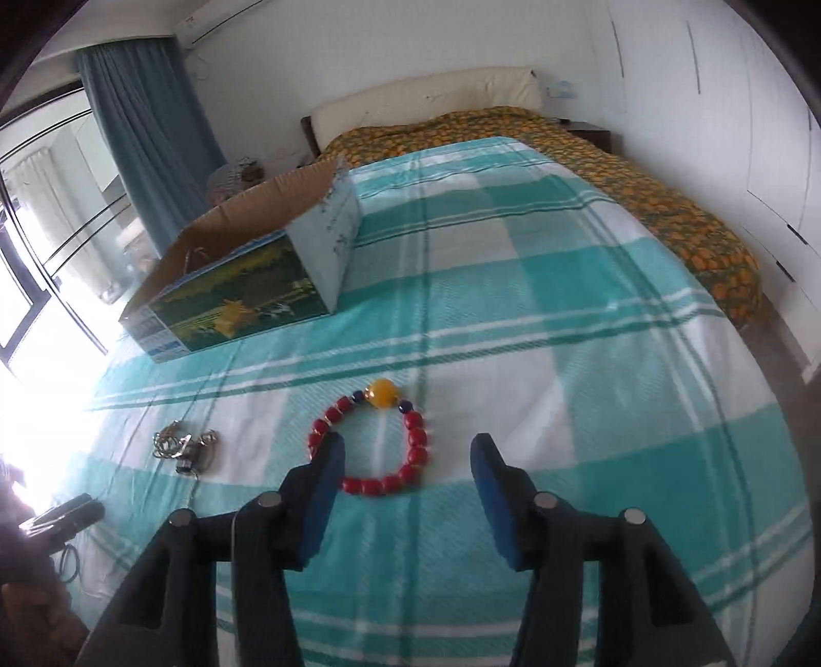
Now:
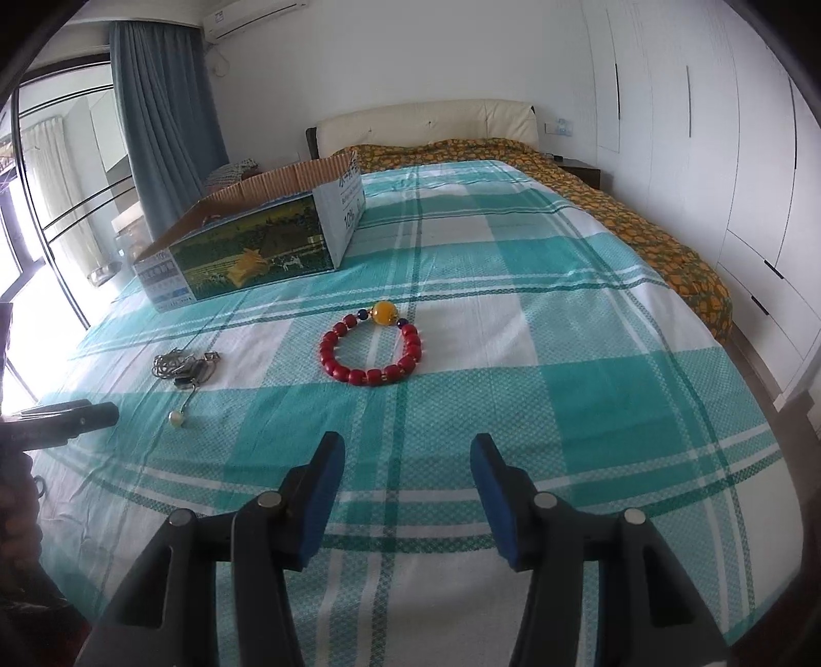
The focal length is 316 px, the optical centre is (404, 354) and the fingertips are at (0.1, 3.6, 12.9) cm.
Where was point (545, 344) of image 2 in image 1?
[584, 430]
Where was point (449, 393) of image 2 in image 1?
[467, 511]
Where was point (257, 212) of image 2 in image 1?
[228, 262]
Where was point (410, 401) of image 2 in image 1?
[423, 522]
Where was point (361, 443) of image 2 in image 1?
[372, 571]
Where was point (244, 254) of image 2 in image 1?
[226, 306]
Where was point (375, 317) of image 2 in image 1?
[373, 400]
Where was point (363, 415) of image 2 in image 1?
[372, 538]
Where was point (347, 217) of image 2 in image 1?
[337, 246]
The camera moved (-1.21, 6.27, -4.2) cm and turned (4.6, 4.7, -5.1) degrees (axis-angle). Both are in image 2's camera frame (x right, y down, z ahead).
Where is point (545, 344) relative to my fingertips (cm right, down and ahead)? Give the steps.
Match in image 1: (584, 430)
Lens distortion: too large to triangulate
Depth by eye ≈ 17.9 cm
Right of the camera ≈ 8.6 cm
Down from the camera ≈ -0.7 cm
From the fingertips = (right, down, depth) - fingertips = (8.6, -0.7, 17.9) - (0.1, 3.6, 12.9) = (8.5, -4.3, 5.0) cm
Between the fingers? no
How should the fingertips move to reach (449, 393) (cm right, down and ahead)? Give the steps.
Match in image 1: (467, 511)
Lens distortion: too large to triangulate
Depth by eye ≈ 16.6 cm
Right of the camera = (x - centre x) × depth / focal length = (449 - 404) × 16.6 / 316 = 2.4 cm
Down from the camera = (y - centre y) × depth / focal length = (393 - 354) × 16.6 / 316 = 2.0 cm
From the fingertips = (right, down, depth) - fingertips = (2.4, 2.0, 16.6) - (0.1, 3.6, 12.9) = (2.3, -1.6, 3.7) cm
Between the fingers? no
